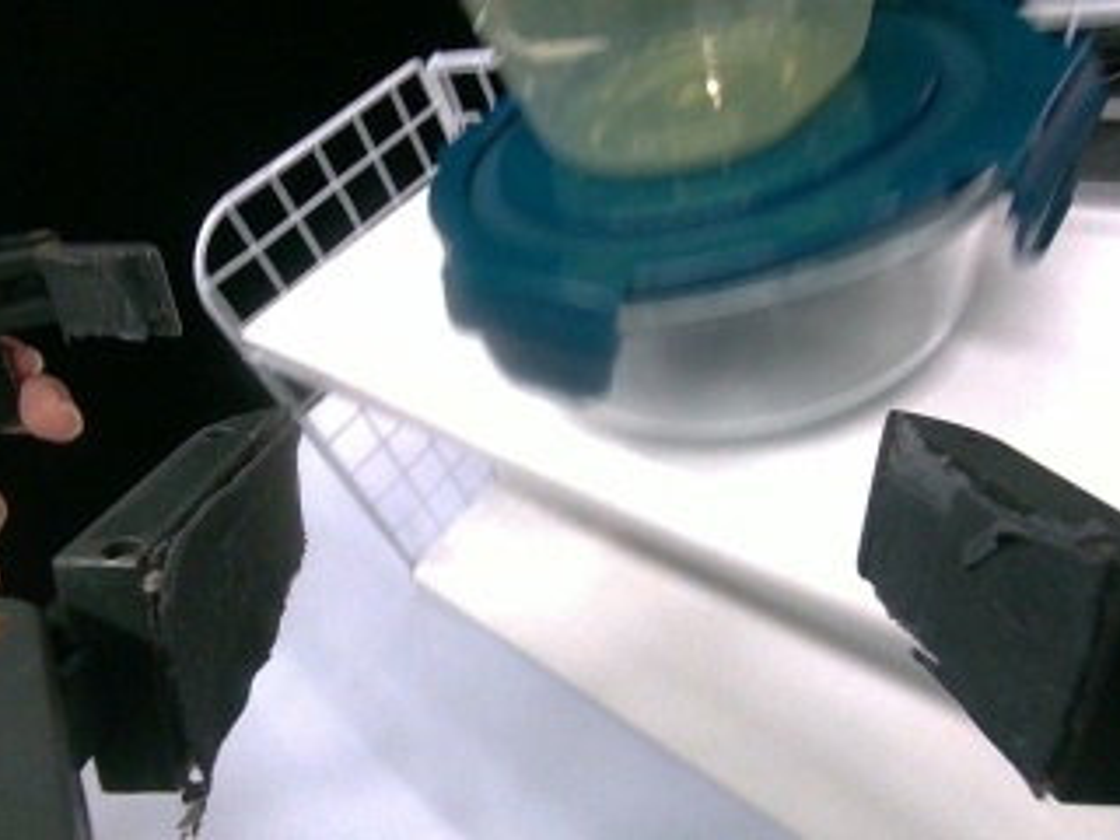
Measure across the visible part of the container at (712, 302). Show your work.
Actual size ≈ 13.6 cm
Edge pixels: (451, 319), (1079, 148)
Size in pixels = sqrt((1079 - 451)^2 + (319 - 148)^2) = 651 px
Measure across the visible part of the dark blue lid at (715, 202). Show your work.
Actual size ≈ 14.5 cm
Edge pixels: (445, 276), (1104, 96)
Size in pixels = sqrt((1104 - 445)^2 + (276 - 96)^2) = 683 px
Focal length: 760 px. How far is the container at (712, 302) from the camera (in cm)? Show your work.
Distance from the camera = focal length * actual size / size in pixels = 760 * 13.6 / 651 = 15.9 cm
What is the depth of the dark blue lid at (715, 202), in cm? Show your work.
Distance from the camera = focal length * actual size / size in pixels = 760 * 14.5 / 683 = 16.1 cm
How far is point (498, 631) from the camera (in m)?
0.41
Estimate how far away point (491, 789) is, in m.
0.36
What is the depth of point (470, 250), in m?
0.18
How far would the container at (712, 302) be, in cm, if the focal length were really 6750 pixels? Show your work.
Distance from the camera = focal length * actual size / size in pixels = 6750 * 13.6 / 651 = 141.0 cm
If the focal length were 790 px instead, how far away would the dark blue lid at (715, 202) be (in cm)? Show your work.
Distance from the camera = focal length * actual size / size in pixels = 790 * 14.5 / 683 = 16.8 cm
